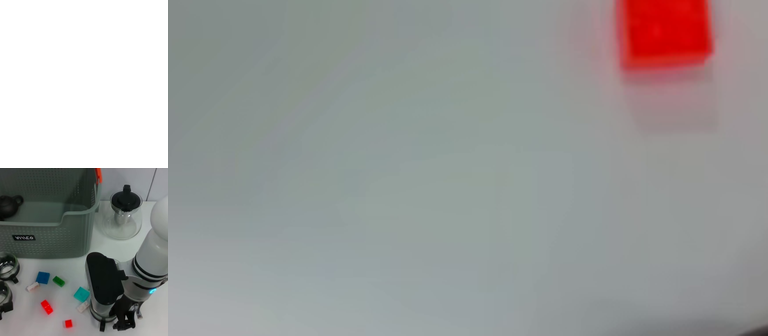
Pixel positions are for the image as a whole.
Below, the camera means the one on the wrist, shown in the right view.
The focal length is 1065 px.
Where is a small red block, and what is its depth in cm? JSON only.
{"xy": [666, 22], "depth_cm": 20.9}
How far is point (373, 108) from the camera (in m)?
0.222
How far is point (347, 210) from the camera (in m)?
0.219
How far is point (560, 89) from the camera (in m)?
0.221
